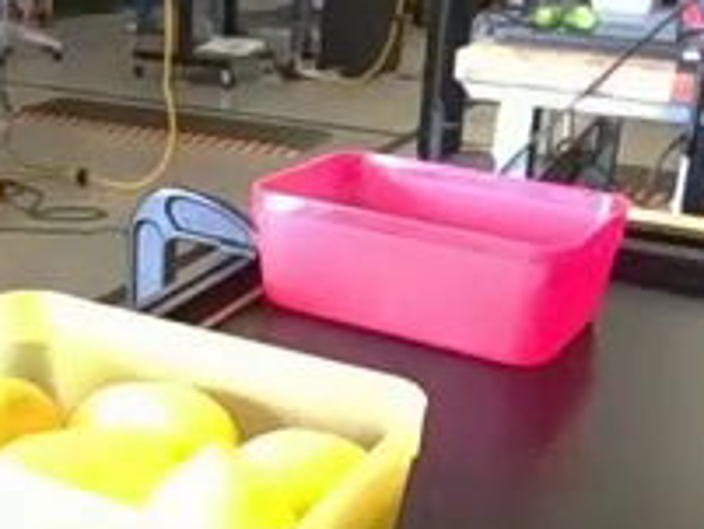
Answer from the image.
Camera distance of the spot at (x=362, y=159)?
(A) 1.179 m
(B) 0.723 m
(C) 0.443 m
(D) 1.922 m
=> (B) 0.723 m
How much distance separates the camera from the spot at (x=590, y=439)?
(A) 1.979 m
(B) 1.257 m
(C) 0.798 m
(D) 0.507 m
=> (D) 0.507 m
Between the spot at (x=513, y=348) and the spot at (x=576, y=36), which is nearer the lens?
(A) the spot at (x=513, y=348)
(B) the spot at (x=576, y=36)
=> (A) the spot at (x=513, y=348)
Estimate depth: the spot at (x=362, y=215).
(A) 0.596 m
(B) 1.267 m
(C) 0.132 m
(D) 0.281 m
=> (A) 0.596 m
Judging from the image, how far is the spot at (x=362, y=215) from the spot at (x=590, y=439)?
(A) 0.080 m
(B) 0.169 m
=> (B) 0.169 m
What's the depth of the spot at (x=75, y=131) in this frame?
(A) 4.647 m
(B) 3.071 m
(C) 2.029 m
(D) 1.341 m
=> (A) 4.647 m
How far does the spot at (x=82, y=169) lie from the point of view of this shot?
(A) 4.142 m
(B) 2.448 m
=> (A) 4.142 m
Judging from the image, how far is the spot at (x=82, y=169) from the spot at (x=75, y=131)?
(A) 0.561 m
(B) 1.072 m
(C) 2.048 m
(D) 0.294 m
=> (A) 0.561 m
